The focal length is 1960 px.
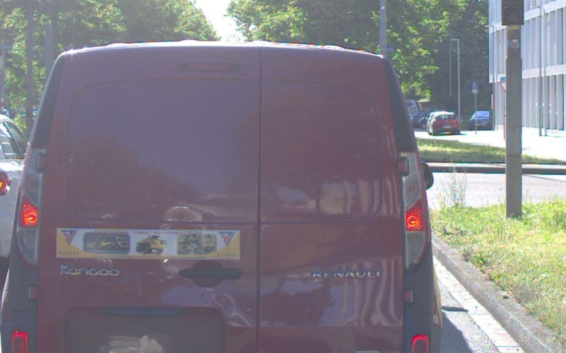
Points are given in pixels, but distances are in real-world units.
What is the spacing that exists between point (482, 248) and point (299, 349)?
11.3 m

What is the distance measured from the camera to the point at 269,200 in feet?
24.5

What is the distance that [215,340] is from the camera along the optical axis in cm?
756

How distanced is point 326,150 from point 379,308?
635mm

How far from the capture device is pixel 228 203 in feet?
24.5

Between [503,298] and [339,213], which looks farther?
[503,298]

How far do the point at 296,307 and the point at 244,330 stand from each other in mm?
219

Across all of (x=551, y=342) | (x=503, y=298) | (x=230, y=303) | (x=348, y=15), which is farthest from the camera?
(x=348, y=15)

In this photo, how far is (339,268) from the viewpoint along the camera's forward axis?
24.7ft

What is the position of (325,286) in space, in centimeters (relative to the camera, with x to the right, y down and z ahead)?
(16, 42, 749)

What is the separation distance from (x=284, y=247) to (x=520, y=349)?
17.8ft

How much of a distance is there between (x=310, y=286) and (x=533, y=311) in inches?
257

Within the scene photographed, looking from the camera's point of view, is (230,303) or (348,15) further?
(348,15)

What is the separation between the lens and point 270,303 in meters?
7.58

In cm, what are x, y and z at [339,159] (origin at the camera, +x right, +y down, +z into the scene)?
(21, -6, 751)

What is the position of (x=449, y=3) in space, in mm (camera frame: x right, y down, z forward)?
(5869, -6050, 68901)

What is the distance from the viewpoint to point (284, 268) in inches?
295

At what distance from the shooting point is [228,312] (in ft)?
24.6

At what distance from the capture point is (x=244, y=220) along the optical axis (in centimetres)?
748

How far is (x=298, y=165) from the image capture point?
295 inches

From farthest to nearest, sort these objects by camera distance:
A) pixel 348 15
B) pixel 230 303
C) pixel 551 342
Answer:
pixel 348 15 → pixel 551 342 → pixel 230 303

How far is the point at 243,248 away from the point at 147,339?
53 centimetres

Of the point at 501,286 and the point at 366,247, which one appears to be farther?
the point at 501,286
